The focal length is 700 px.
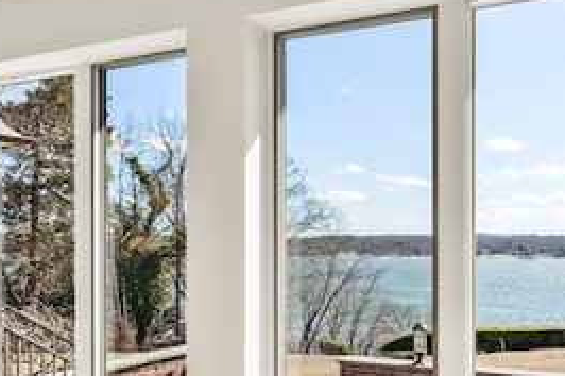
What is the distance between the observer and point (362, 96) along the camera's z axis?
3085mm

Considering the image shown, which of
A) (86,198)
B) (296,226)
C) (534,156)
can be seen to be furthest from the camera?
(86,198)

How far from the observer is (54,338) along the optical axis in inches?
157

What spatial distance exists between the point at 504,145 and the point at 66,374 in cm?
267

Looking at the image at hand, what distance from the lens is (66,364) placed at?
393cm

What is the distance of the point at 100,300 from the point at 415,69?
206cm

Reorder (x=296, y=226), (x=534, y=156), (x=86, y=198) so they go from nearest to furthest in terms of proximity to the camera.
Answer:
(x=534, y=156), (x=296, y=226), (x=86, y=198)

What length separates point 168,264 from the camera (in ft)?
11.7

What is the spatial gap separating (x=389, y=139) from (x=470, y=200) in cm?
46

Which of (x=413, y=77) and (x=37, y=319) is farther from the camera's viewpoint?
(x=37, y=319)

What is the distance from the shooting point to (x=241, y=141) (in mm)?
3108

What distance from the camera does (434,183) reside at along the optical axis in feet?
9.30

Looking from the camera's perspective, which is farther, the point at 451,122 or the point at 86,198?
the point at 86,198

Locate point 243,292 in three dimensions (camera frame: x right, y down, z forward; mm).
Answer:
(-162, 452, 3010)

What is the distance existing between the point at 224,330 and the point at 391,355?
74cm

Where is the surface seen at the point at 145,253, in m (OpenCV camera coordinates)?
(-0.69, 0.35, 3.67)

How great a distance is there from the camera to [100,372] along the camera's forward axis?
3.78m

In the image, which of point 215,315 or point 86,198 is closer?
point 215,315

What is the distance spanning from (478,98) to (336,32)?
74 cm

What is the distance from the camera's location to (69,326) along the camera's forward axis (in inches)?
155

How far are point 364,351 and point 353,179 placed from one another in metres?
0.75

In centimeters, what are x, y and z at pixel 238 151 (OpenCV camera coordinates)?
(-18, -15, 311)

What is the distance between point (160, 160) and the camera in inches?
144
